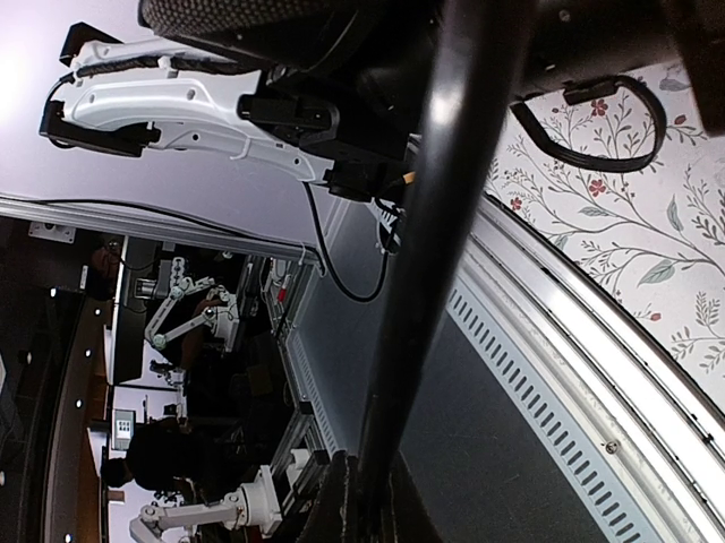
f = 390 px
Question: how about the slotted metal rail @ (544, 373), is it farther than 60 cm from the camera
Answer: Nope

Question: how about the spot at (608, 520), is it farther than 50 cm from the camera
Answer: Nope

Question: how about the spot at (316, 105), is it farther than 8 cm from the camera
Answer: Yep

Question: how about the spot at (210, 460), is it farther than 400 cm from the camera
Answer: Nope

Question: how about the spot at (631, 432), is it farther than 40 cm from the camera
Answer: Nope

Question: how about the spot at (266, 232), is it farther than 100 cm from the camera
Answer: Nope

